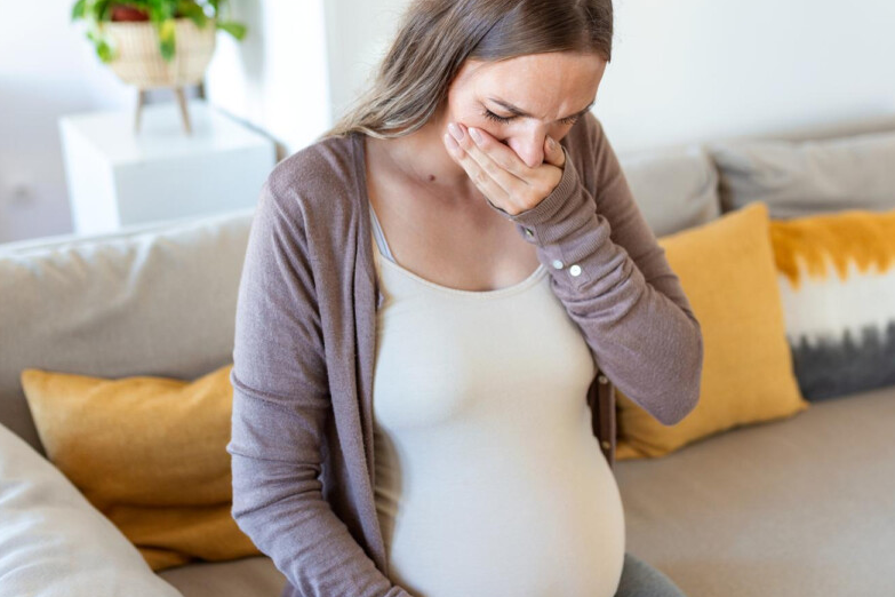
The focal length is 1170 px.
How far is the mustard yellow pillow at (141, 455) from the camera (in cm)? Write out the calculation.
Endpoints: (21, 386), (231, 386)
Physical span ≈ 26.9 cm
Apparent span = 231 - 21 = 210 px
Distance = focal length × physical span / apparent span = 1170 × 26.9 / 210 = 149.9 cm
